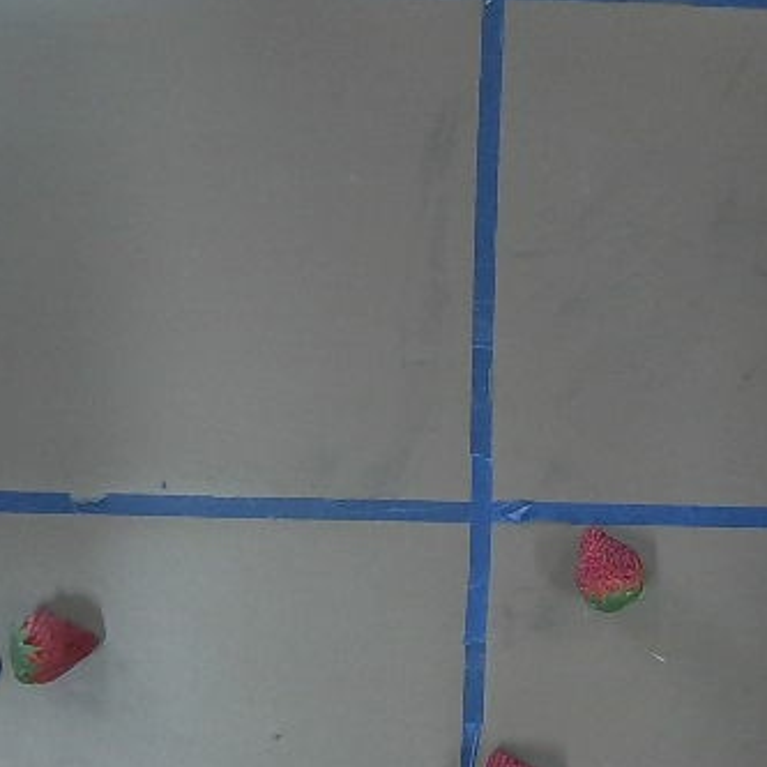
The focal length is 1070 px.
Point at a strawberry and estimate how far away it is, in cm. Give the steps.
Position in the image: (611, 567)
Opposite edges: (610, 535), (610, 611)
Apparent span = 611 - 535 = 76 px
True span ≈ 3.5 cm
Depth = focal length × true span / apparent span = 1070 × 3.5 / 76 = 49.3 cm
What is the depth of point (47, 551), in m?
0.49
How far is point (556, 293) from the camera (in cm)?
49.3
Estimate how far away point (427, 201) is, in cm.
48.7
